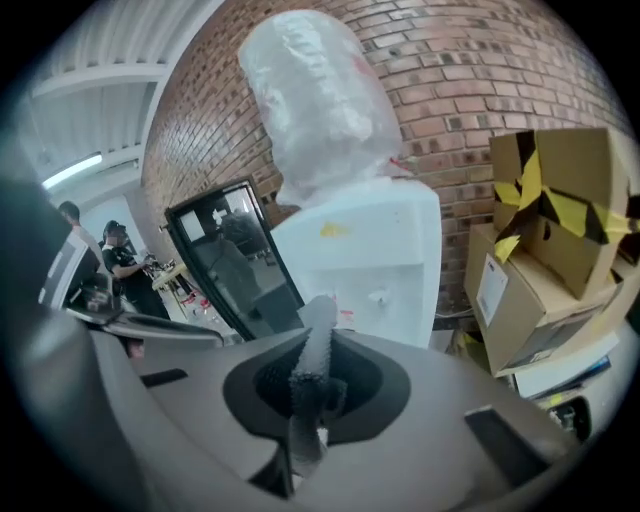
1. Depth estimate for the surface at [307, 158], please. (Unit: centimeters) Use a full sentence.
The surface at [307, 158] appears at a camera distance of 24.9 cm.
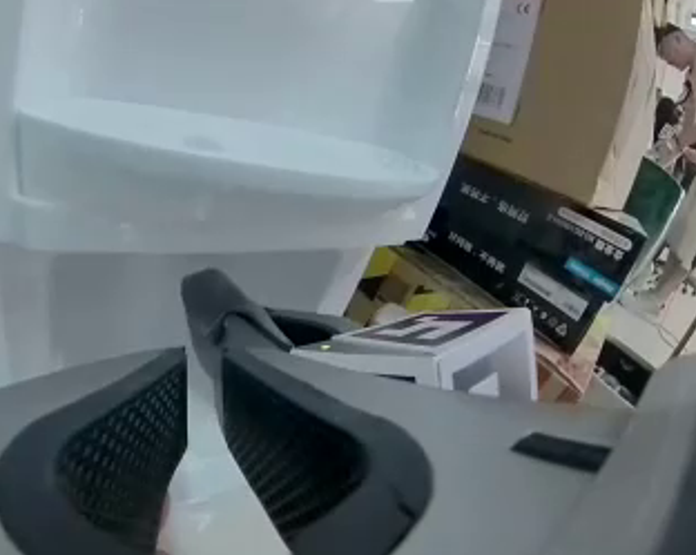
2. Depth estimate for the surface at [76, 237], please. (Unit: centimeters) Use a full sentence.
The surface at [76, 237] appears at a camera distance of 9.6 cm.
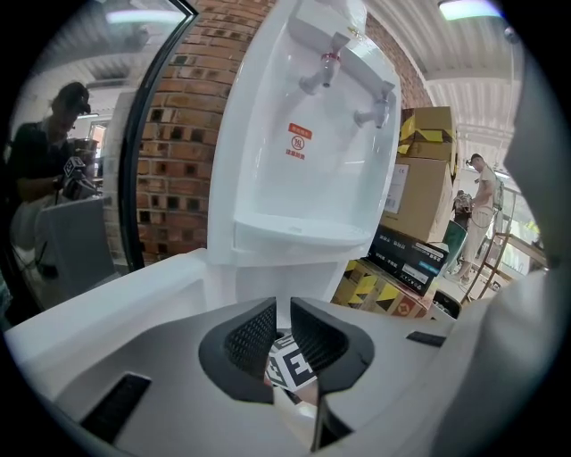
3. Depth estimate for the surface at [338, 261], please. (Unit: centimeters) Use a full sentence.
The surface at [338, 261] appears at a camera distance of 21.8 cm.
